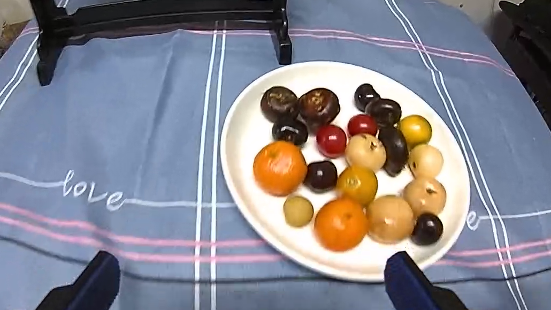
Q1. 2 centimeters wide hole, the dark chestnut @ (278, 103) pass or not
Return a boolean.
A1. False

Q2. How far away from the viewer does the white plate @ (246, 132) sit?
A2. 32.7 centimeters.

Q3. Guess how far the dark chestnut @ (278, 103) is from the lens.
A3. 33.3 centimeters.

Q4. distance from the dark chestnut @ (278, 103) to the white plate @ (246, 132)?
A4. 4.6 centimeters.

